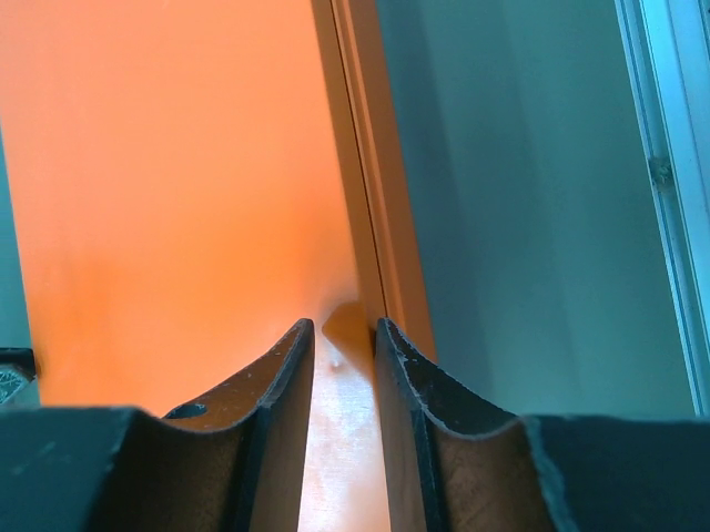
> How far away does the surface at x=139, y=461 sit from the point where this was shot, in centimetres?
3.3cm
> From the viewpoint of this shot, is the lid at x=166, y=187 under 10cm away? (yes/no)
no
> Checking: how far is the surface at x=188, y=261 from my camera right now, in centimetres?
17.6cm
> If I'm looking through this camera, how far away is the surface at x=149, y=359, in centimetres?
19.0cm
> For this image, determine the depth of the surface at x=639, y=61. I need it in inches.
7.3in
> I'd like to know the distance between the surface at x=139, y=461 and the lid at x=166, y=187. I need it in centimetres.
16.5cm
